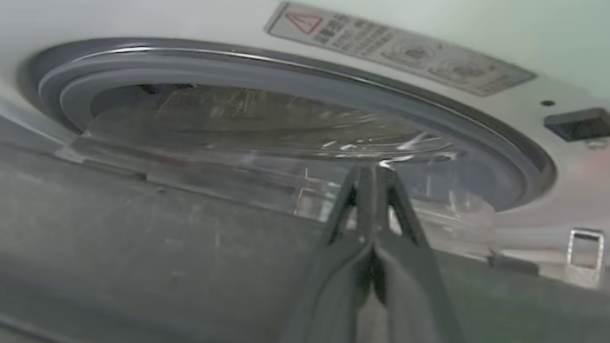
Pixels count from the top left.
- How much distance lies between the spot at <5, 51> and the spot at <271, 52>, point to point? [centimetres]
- 12.4 cm
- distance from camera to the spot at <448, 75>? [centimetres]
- 14.5 cm
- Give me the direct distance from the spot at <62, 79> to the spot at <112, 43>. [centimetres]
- 5.5 cm
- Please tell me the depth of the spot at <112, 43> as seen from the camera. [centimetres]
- 17.0 cm
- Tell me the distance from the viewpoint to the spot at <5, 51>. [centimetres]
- 19.9 cm
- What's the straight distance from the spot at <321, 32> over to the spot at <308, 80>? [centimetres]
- 3.4 cm
